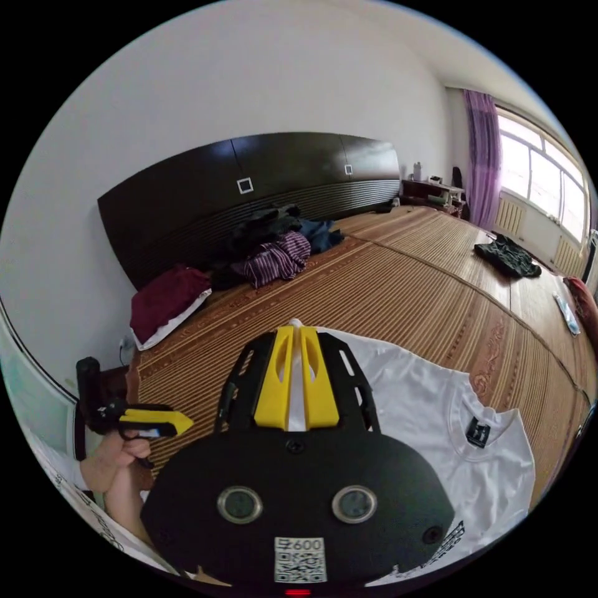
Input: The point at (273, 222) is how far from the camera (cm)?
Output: 72.0
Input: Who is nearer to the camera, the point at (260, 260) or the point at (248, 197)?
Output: point at (260, 260)
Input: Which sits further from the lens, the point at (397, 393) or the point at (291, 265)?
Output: point at (291, 265)
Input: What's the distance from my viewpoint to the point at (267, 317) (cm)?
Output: 53.9
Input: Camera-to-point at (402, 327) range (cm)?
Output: 42.6
